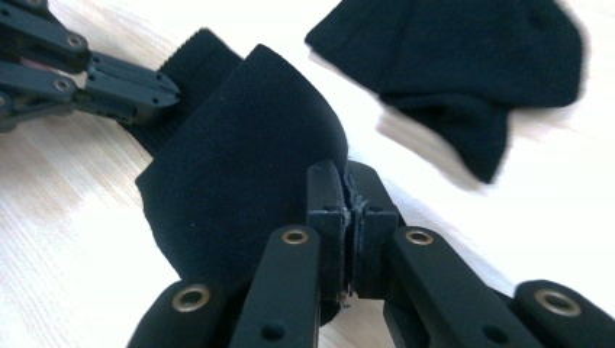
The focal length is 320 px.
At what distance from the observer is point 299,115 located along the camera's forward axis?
15.8 centimetres

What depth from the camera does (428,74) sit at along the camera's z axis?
0.460 ft

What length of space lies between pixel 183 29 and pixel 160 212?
4.80 inches

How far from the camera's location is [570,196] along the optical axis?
0.136 m

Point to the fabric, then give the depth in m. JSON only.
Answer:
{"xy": [240, 145], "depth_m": 0.160}

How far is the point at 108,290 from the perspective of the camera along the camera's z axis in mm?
146

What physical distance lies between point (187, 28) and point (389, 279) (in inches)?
7.71

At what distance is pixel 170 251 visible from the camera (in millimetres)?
140

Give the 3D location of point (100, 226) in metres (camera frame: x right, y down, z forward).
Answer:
(-0.104, 0.027, 0.158)

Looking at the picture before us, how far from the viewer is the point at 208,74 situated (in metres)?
0.181

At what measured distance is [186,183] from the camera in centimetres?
15.1

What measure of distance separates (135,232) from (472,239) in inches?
6.16

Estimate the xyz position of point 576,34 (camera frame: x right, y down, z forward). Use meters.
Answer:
(0.125, -0.065, 0.146)

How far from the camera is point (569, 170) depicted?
0.458 ft

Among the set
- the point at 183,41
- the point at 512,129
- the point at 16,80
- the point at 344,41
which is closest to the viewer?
the point at 16,80

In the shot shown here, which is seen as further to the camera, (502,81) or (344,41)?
(344,41)

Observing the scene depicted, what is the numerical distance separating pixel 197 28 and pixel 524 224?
0.208m
